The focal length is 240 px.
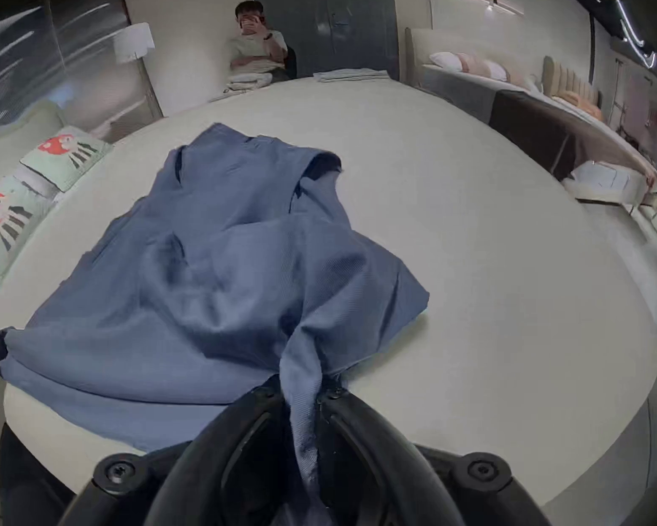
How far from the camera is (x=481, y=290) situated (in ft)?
0.512

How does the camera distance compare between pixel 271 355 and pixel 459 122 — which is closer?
pixel 271 355

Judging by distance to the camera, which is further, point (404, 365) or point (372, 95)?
point (372, 95)

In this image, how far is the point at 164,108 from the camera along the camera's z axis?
6.302 ft

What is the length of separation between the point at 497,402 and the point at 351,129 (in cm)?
40.3

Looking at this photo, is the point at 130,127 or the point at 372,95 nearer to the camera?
the point at 372,95

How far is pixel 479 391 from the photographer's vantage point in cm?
11.3

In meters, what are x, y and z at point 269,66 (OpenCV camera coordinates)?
(-0.362, -1.327, 1.233)

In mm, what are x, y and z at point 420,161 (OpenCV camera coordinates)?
(119, -130, 278)

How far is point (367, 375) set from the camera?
0.416ft

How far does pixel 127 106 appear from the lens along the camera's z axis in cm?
140.0

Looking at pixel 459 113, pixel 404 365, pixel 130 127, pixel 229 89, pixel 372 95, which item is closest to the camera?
pixel 404 365

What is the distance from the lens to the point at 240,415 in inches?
2.66

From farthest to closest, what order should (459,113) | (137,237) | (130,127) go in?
(130,127) > (459,113) > (137,237)

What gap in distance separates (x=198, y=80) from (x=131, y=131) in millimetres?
916

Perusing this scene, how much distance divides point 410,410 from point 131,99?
290.7 centimetres

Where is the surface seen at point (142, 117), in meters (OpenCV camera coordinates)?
(-1.817, -1.503, 1.621)

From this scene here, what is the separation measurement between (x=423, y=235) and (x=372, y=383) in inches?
5.04

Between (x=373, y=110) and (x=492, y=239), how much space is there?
1.303 feet

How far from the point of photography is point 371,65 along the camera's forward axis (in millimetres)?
1955

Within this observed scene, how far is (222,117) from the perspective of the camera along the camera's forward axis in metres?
0.568

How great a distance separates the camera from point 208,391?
0.122 metres

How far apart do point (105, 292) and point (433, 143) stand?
46.0cm
